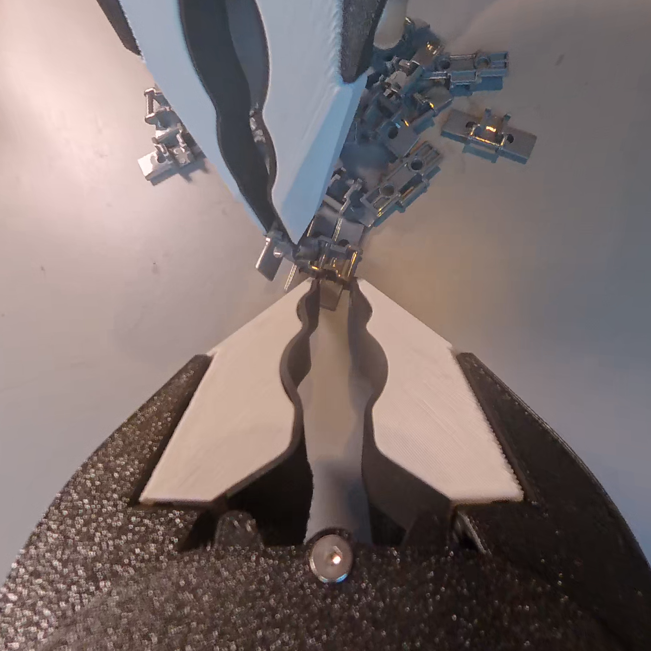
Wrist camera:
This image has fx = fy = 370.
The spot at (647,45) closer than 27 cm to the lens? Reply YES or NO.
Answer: YES
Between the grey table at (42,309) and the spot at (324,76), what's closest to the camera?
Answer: spot at (324,76)
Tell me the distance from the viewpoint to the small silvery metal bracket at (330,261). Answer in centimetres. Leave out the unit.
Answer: 15.7
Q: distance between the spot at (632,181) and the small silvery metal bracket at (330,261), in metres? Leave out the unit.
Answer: 0.129
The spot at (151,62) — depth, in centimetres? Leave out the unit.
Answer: 10.5
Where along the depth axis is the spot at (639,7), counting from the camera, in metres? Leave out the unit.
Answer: 0.156
